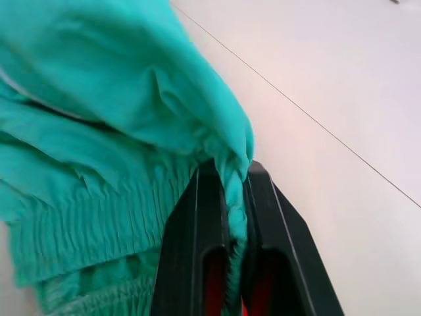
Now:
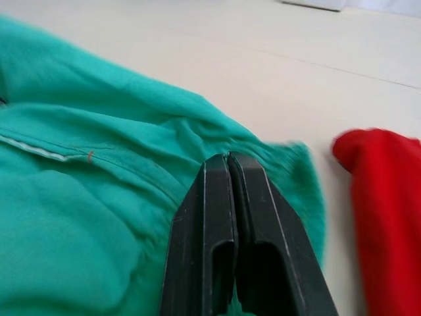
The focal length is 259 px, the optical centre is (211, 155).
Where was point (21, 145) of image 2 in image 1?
out of view
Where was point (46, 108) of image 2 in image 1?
out of view
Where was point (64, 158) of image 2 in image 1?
out of view
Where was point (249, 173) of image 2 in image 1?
on the gripper
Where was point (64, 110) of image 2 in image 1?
out of view
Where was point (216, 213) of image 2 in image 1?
on the gripper
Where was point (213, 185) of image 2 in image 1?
on the gripper
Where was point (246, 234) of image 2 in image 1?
on the gripper
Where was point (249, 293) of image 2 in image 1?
on the gripper
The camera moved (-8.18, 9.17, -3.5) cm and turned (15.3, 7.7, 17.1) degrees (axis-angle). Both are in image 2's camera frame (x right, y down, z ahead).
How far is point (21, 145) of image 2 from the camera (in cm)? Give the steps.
Match in image 1: out of view, so can't triangulate
Depth ≈ 11.6 cm
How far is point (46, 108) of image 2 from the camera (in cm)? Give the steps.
Match in image 1: out of view, so can't triangulate
Depth ≈ 12.4 cm
